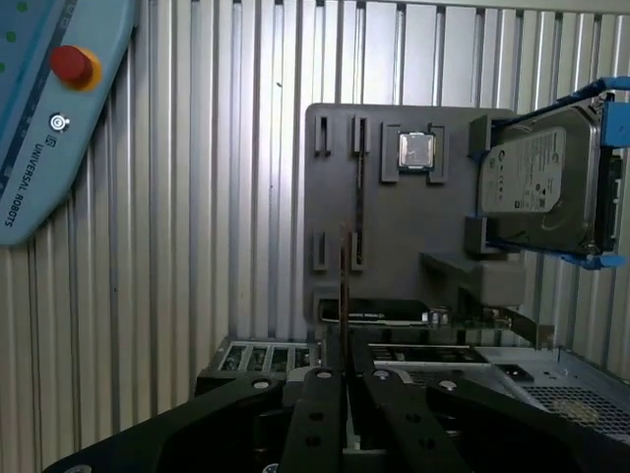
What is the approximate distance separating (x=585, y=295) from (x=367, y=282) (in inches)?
9.22

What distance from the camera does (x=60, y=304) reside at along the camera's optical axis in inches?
15.11

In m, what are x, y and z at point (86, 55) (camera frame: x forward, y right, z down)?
(0.322, -0.192, -0.155)

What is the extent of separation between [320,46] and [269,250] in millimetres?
203

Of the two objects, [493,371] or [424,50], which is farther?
[424,50]

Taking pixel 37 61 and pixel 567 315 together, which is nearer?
pixel 37 61

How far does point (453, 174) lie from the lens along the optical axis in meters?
0.380

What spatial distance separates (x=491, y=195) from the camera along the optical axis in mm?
352

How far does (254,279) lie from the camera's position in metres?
0.388

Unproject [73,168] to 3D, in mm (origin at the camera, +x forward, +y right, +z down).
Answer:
(343, -216, -65)

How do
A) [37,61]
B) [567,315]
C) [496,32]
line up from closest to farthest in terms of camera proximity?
[37,61] < [496,32] < [567,315]

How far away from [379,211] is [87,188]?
28.5 centimetres

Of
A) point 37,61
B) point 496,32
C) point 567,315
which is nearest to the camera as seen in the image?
point 37,61

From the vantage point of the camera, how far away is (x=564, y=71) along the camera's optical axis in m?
0.384

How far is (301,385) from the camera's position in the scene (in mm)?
108

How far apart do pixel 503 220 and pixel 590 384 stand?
0.172 m

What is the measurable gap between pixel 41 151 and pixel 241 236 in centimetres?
18.8

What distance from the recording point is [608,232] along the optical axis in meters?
0.240

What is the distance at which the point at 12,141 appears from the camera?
0.336 meters

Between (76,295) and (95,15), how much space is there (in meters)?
0.259

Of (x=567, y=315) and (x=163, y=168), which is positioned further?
(x=567, y=315)

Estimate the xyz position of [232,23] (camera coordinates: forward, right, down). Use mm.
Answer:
(367, -79, -207)

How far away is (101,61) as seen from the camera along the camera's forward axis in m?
0.333
